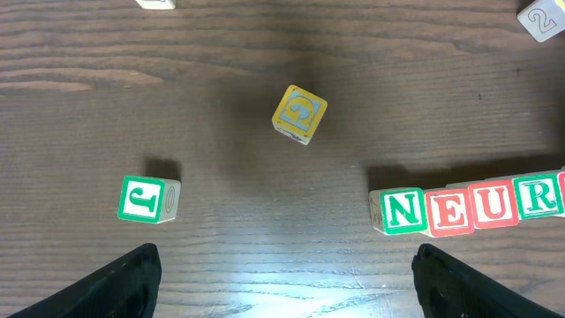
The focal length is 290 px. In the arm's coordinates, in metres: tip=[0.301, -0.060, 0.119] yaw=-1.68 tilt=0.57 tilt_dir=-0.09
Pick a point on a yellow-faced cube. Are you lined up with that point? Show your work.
Yellow-faced cube: pixel (301, 109)
Spot straight below the gripper: (284, 222)
Offset right in the image ~ 0.011 m
Offset up in the image ~ 0.081 m
Image right, in the arm's axes = (cos(yaw), sin(yaw)) = (cos(-1.68), sin(-1.68)) = (-0.109, -0.994)
Image up, in the arm's axes = (-sin(yaw), cos(yaw)) = (0.994, -0.109)
Move = offset right * image right + offset up * image up = 0.011 * (-0.109, -0.994) + 0.081 * (0.994, -0.109) = (0.079, -0.020) m
Target = tip + move = (0.301, -0.060) + (0.079, -0.020) = (0.380, -0.080) m
Length of the move = sqrt(0.079**2 + (-0.020)**2) = 0.081 m
Lined up (within 0.02 m)? 0.081 >= 0.02, so no
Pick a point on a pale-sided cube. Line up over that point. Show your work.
Pale-sided cube: pixel (150, 193)
Spot straight below the gripper: (284, 222)
Offset right in the image ~ -0.093 m
Offset up in the image ~ 0.021 m
Image right, in the arm's axes = (cos(yaw), sin(yaw)) = (cos(-1.68), sin(-1.68)) = (-0.109, -0.994)
Image up, in the arm's axes = (-sin(yaw), cos(yaw)) = (0.994, -0.109)
Move = offset right * image right + offset up * image up = -0.093 * (-0.109, -0.994) + 0.021 * (0.994, -0.109) = (0.031, 0.090) m
Target = tip + move = (0.301, -0.060) + (0.031, 0.090) = (0.332, 0.030) m
Length of the move = sqrt(0.031**2 + 0.090**2) = 0.095 m
Already lined up (within 0.02 m)? 0.095 >= 0.02, so no
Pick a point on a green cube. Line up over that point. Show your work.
Green cube: pixel (536, 188)
Spot straight below the gripper: (284, 222)
Offset right in the image ~ 0.169 m
Offset up in the image ~ 0.028 m
Image right, in the arm's axes = (cos(yaw), sin(yaw)) = (cos(-1.68), sin(-1.68)) = (-0.109, -0.994)
Image up, in the arm's axes = (-sin(yaw), cos(yaw)) = (0.994, -0.109)
Move = offset right * image right + offset up * image up = 0.169 * (-0.109, -0.994) + 0.028 * (0.994, -0.109) = (0.009, -0.171) m
Target = tip + move = (0.301, -0.060) + (0.009, -0.171) = (0.310, -0.231) m
Length of the move = sqrt(0.009**2 + (-0.171)**2) = 0.171 m
Already lined up (within 0.02 m)? 0.171 >= 0.02, so no
